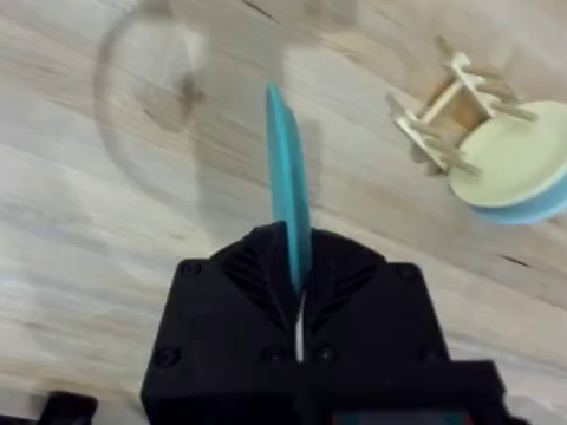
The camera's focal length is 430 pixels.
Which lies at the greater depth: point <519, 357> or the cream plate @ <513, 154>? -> point <519, 357>
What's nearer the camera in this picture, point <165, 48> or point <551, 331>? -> point <165, 48>
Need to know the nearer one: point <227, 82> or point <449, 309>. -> point <227, 82>
